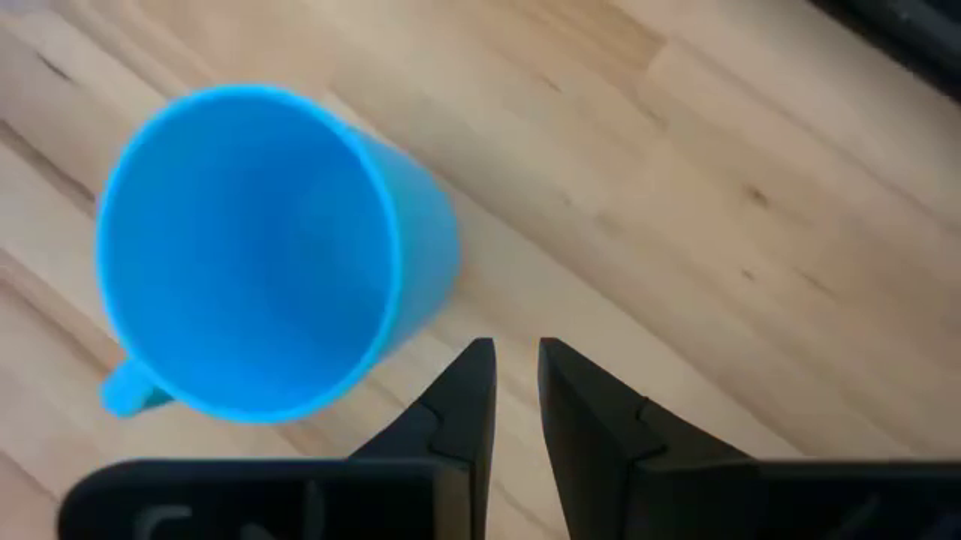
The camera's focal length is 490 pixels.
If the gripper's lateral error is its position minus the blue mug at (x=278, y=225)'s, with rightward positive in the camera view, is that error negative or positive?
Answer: Positive.
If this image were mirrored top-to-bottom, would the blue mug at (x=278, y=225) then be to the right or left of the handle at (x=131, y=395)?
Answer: Right.
